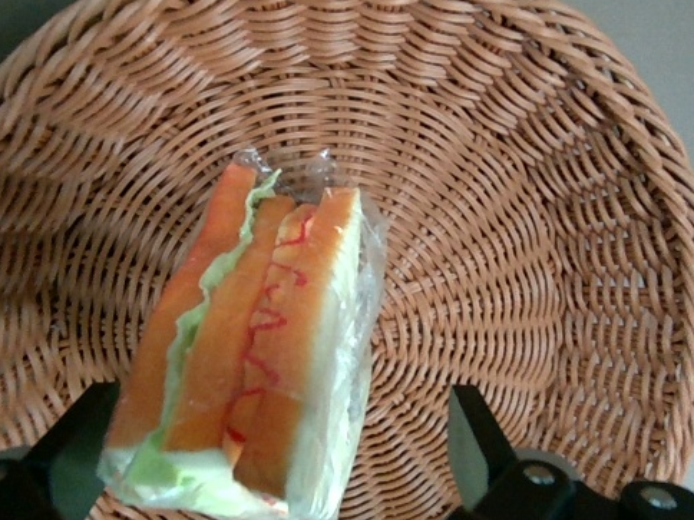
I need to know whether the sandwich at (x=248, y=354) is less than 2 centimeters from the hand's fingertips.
nope
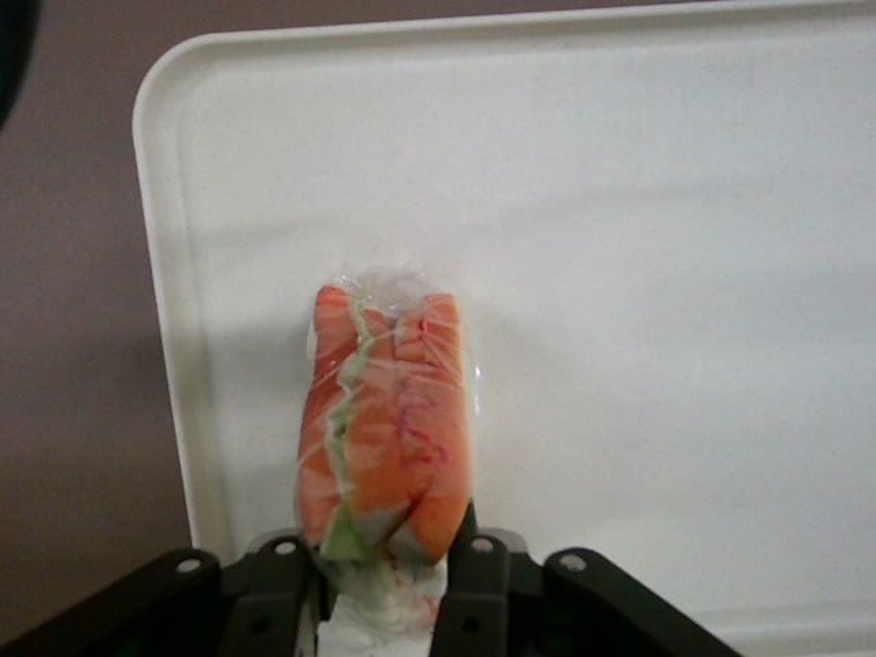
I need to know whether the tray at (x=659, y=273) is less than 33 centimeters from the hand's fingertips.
yep
